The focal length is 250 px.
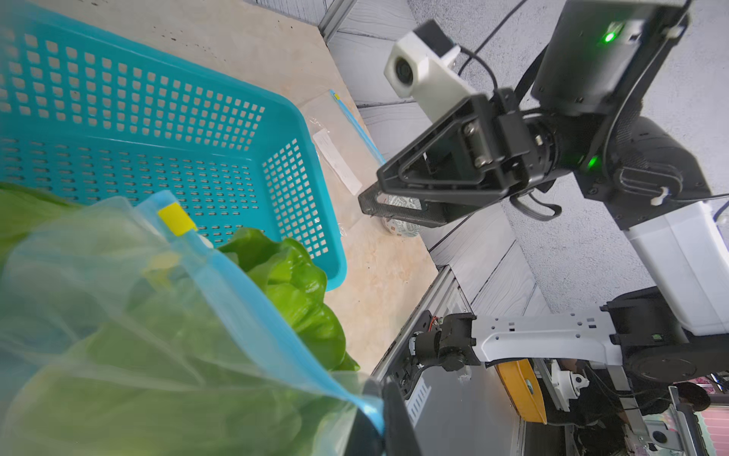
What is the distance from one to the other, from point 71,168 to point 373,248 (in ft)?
1.425

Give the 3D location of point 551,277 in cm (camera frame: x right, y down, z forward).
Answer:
(46.4, 8.8, 66.6)

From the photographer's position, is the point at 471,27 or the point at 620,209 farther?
the point at 471,27

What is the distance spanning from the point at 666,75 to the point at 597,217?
0.840 feet

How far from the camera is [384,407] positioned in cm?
7.6

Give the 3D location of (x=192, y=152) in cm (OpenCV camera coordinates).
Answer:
(-24.3, -11.2, 34.0)

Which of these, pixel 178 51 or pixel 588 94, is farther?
pixel 178 51

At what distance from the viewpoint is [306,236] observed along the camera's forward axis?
0.364m

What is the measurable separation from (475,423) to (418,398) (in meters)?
0.240

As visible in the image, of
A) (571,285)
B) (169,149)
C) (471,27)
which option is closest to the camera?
(169,149)

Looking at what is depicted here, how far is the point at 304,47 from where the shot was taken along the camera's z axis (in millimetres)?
581

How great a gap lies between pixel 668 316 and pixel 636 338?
4.1cm

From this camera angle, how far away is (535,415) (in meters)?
0.779

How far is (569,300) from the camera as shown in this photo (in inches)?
26.11

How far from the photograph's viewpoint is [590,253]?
604 millimetres

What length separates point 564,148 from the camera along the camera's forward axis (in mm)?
202

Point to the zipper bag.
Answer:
(129, 323)

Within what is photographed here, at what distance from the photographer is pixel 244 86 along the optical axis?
0.309 meters
